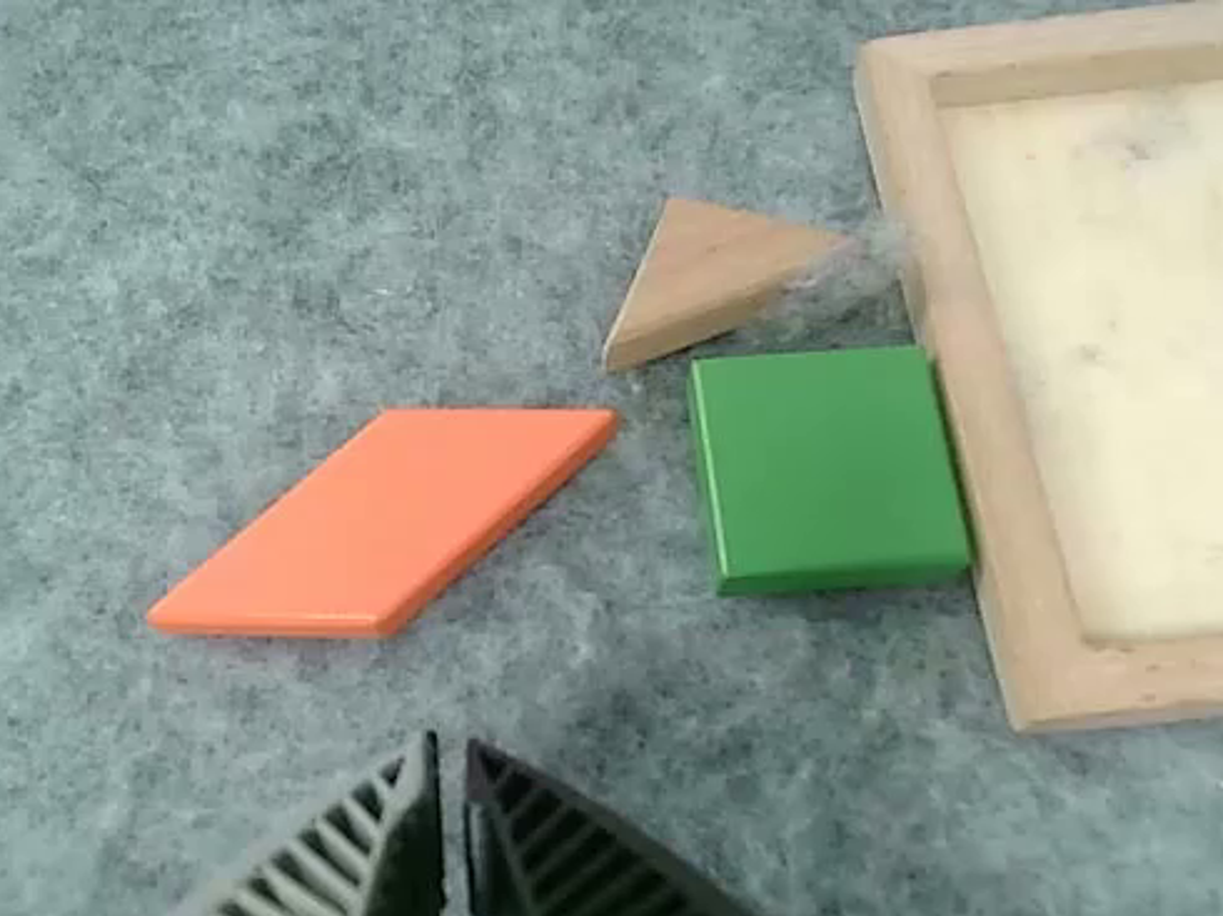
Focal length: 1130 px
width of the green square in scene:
3.4 centimetres
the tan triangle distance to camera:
17.3 centimetres
